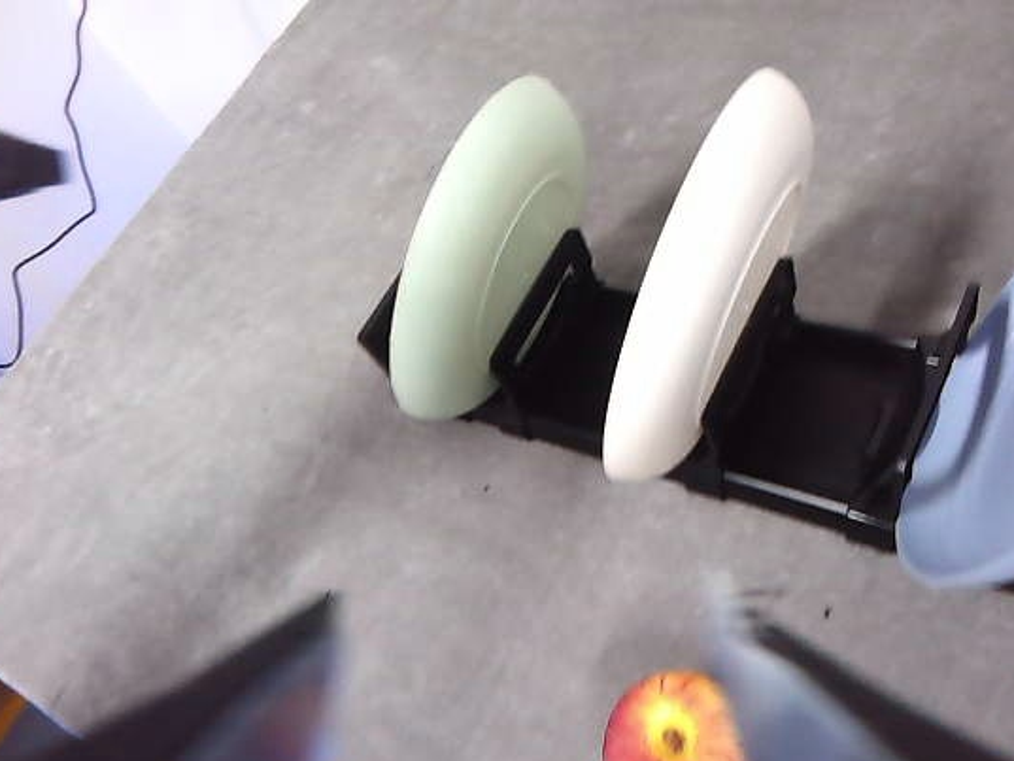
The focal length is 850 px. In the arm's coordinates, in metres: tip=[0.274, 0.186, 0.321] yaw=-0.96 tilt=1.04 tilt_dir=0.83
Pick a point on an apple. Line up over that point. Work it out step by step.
Apple: at (676, 756)
Going straight down, the gripper lands: below the image
Offset right in the image ≈ -0.023 m
Offset up in the image ≈ 0.049 m
Image right, in the arm's axes = (cos(yaw), sin(yaw)) = (cos(-0.96), sin(-0.96)) = (0.574, -0.819)
Image up, in the arm's axes = (-sin(yaw), cos(yaw)) = (0.819, 0.574)
Move = offset right * image right + offset up * image up = -0.023 * (0.574, -0.819) + 0.049 * (0.819, 0.574) = (0.027, 0.047) m
Target = tip + move = (0.274, 0.186) + (0.027, 0.047) = (0.301, 0.233) m
Length of the move = sqrt(0.027^2 + 0.047^2) = 0.054 m
Lined up before moving (within 0.02 m)? 0.054 >= 0.02, so no
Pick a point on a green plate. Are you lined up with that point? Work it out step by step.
Green plate: at (480, 246)
Going straight down, the gripper lands: below the image
Offset right in the image ≈ -0.078 m
Offset up in the image ≈ 0.270 m
Image right, in the arm's axes = (cos(yaw), sin(yaw)) = (cos(-0.96), sin(-0.96)) = (0.574, -0.819)
Image up, in the arm's axes = (-sin(yaw), cos(yaw)) = (0.819, 0.574)
Move = offset right * image right + offset up * image up = -0.078 * (0.574, -0.819) + 0.270 * (0.819, 0.574) = (0.176, 0.219) m
Target = tip + move = (0.274, 0.186) + (0.176, 0.219) = (0.450, 0.405) m
Length of the move = sqrt(0.176^2 + 0.219^2) = 0.281 m
Lined up (within 0.02 m)? 0.281 >= 0.02, so no
